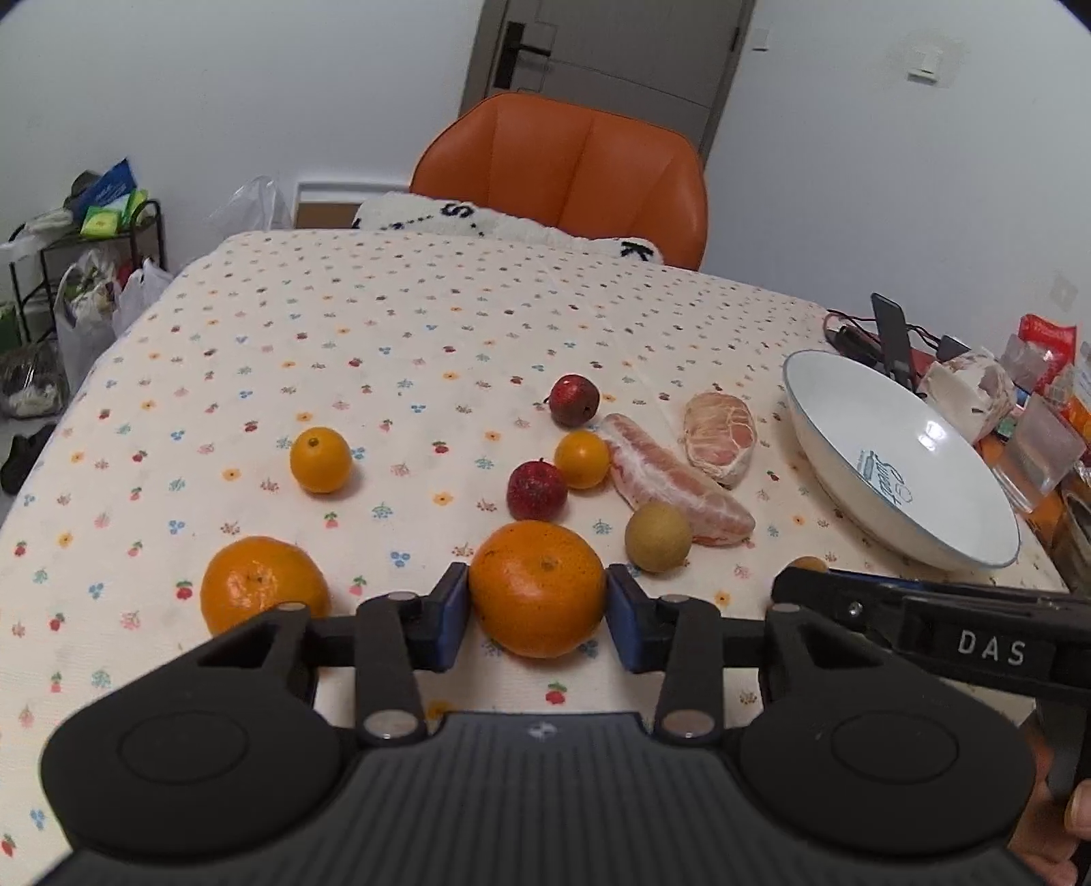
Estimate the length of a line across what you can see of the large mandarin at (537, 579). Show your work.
Actual size ≈ 4.1 cm
Edges: (537, 521), (537, 659)
Apparent size = 659 − 521 = 138 px
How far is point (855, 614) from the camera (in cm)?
13.0
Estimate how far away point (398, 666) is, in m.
0.076
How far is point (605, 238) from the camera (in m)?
0.724
